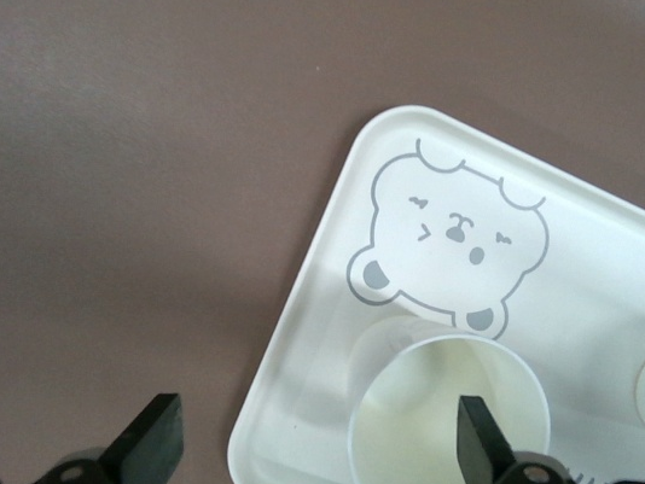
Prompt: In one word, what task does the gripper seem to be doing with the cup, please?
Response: Grasping

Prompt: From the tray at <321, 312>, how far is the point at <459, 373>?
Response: 0.077 m

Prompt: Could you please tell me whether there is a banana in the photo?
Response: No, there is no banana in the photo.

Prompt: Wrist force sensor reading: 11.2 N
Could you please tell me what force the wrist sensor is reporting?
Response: The wrist force sensor is reporting 11.2 N.

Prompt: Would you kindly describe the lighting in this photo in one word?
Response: Dim

